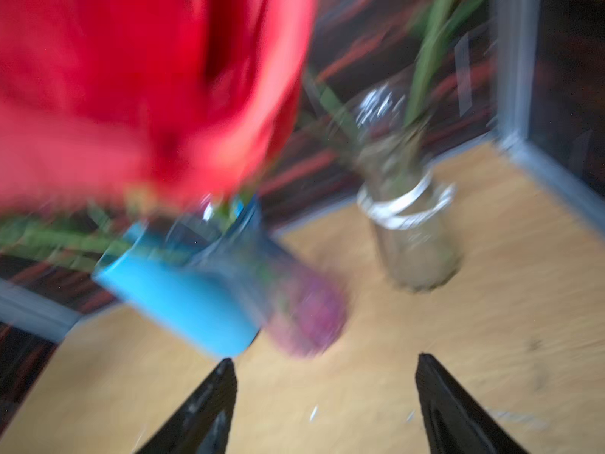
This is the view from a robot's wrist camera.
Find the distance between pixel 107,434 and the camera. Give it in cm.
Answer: 44.5
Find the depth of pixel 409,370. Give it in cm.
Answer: 27.0
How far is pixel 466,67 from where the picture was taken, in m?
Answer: 0.363
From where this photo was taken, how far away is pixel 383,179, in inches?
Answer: 8.8
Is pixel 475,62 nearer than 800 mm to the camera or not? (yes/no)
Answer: Yes.
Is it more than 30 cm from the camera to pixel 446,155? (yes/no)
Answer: Yes.
